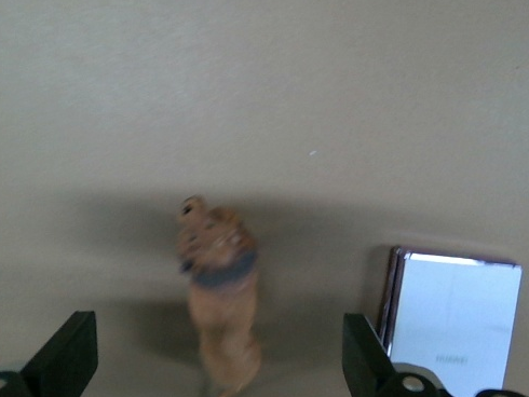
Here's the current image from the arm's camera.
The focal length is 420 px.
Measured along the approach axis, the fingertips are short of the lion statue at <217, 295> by 2.2 centimetres.
